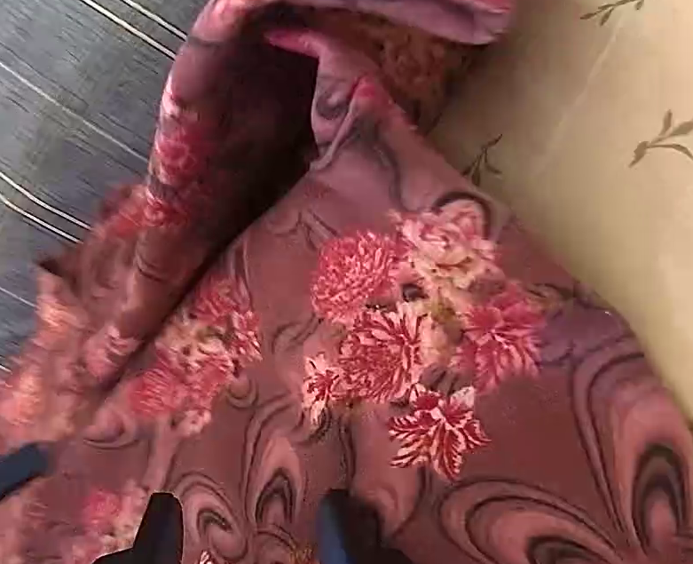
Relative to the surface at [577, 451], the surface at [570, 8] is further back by 5.8cm.
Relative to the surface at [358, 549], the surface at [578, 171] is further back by 3.2cm.
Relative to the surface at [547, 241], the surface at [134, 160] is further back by 24.3cm.
